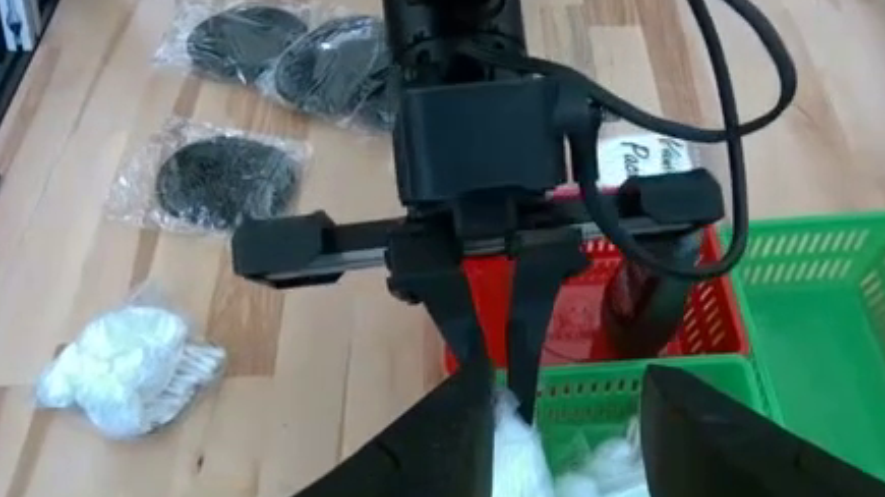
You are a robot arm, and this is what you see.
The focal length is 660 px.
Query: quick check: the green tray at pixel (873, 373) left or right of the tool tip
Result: Measured against the claw, the green tray at pixel (873, 373) lies right.
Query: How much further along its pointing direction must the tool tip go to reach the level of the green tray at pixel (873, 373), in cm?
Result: Ignoring sideways offset, the green tray at pixel (873, 373) is ahead of the fingertips along the approach axis by 24.1 cm.
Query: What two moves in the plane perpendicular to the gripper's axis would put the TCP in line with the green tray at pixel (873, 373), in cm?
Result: Aligning the claw with the green tray at pixel (873, 373) in the tool frame takes 20.4 cm to the right and 13.4 cm down.
